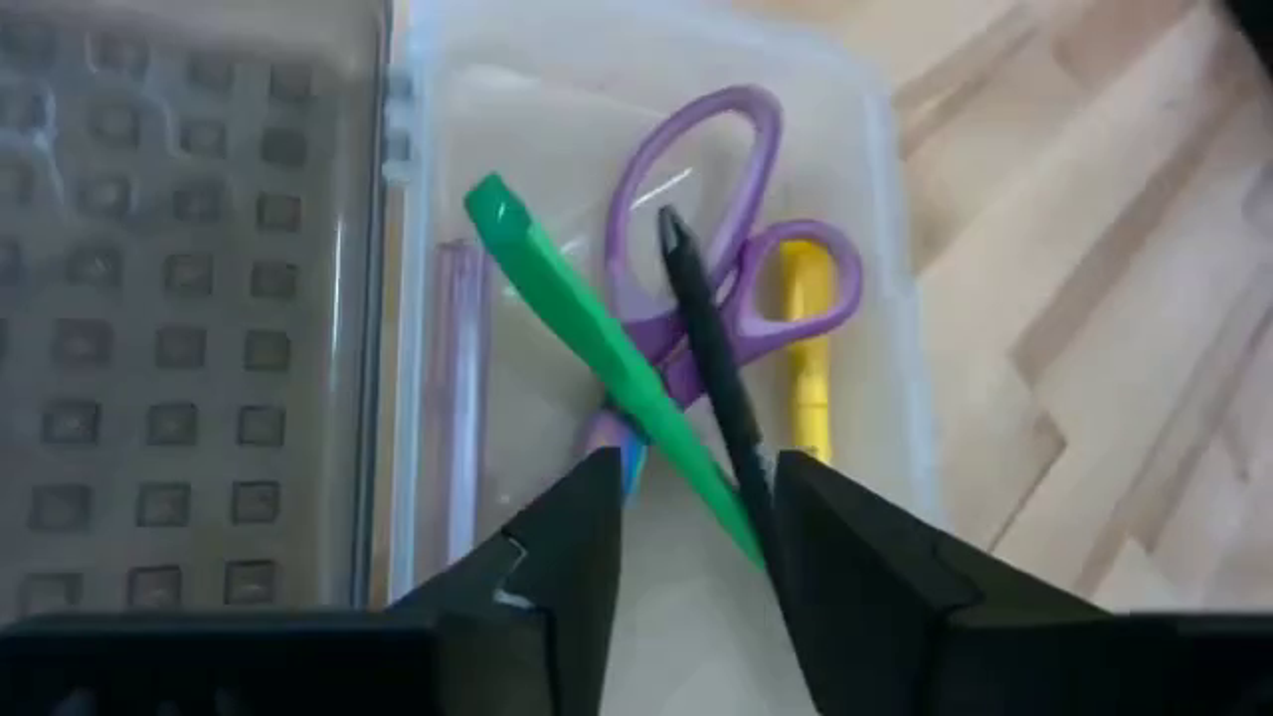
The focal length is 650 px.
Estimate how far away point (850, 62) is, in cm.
23.2
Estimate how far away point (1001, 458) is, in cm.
22.9
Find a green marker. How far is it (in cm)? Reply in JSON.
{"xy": [559, 297], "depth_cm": 14.4}
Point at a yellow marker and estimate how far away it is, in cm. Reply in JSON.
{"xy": [806, 265], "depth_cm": 19.0}
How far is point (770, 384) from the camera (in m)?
0.196
